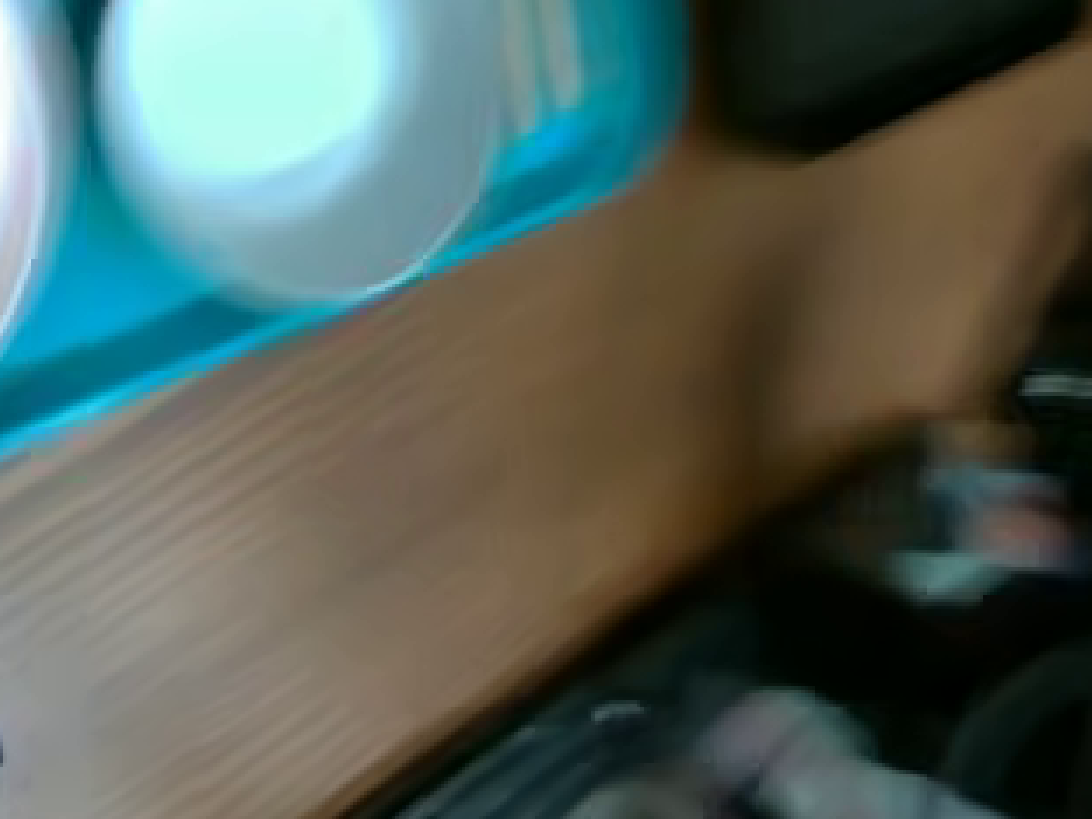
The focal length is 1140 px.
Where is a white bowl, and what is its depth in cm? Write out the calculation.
Pixel: (299, 29)
Endpoints: (99, 64), (498, 64)
Span in pixels = 498 - 99 = 399 px
Actual span ≈ 11.8 cm
Distance = focal length · actual span / span in pixels = 1140 · 11.8 / 399 = 33.7 cm
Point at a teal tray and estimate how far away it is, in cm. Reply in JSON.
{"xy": [127, 327], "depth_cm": 31.5}
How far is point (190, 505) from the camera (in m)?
0.34
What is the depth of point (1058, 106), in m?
0.58
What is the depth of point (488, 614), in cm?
42.4
